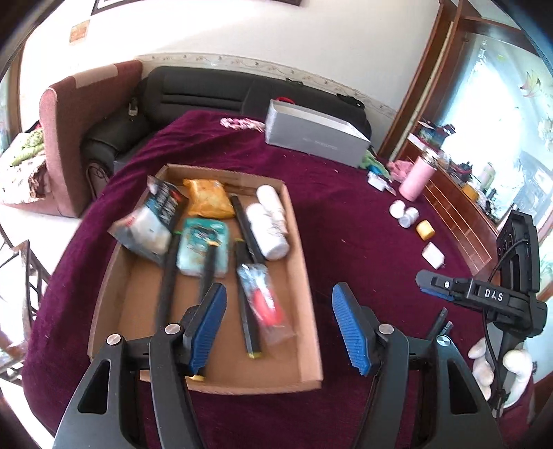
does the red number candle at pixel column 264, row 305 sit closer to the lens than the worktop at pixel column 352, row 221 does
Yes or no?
Yes
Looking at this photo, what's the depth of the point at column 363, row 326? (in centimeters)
Seen from the camera, the point at column 363, row 326 lies at a depth of 7.5 cm.
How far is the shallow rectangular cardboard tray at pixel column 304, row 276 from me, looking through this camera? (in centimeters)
In this image, the depth of the shallow rectangular cardboard tray at pixel column 304, row 276 is roughly 22.5 cm.
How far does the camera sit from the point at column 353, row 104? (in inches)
The point at column 353, row 104 lies at roughly 55.4 in from the camera.
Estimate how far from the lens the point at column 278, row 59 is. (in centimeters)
Relative to the camera, the point at column 278, row 59 sits at a depth of 122.5 cm.
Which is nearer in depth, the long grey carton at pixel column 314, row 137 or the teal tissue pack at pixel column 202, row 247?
Of the long grey carton at pixel column 314, row 137 and the teal tissue pack at pixel column 202, row 247, nearest the camera position is the teal tissue pack.
